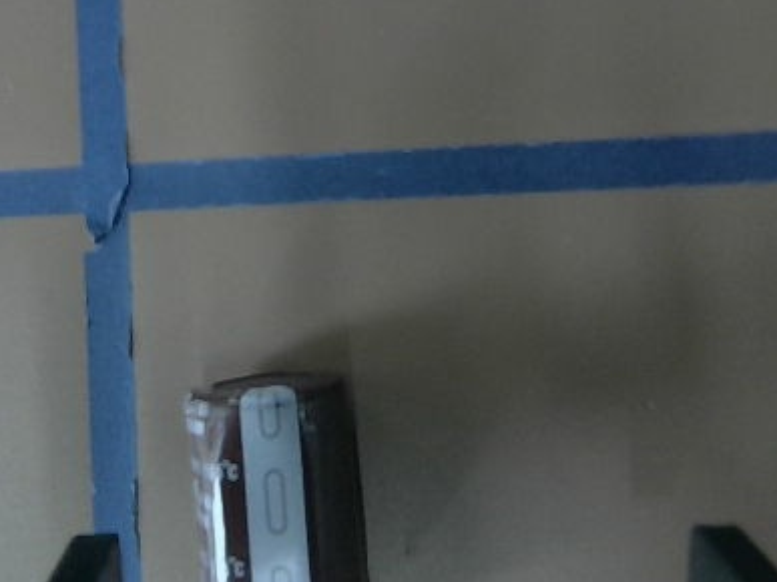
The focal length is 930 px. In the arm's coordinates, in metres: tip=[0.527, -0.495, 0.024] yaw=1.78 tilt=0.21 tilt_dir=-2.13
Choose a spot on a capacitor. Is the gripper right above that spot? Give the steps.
Capacitor: at (272, 436)
Going straight down, the gripper lands at: (405, 515)
Gap right in the image ≈ -0.020 m
Gap up in the image ≈ 0.022 m
Image right, in the arm's axes = (cos(yaw), sin(yaw)) = (cos(1.78), sin(1.78)) = (-0.208, 0.978)
Image up, in the arm's axes = (-sin(yaw), cos(yaw)) = (-0.978, -0.208)
Move = gap right * image right + gap up * image up = -0.020 * (-0.208, 0.978) + 0.022 * (-0.978, -0.208) = (-0.017, -0.024) m
New position = tip + move = (0.527, -0.495) + (-0.017, -0.024) = (0.510, -0.519) m
Length of the move = sqrt((-0.017)^2 + (-0.024)^2) = 0.029 m
Lined up (within 0.02 m)? 0.029 >= 0.02, so no
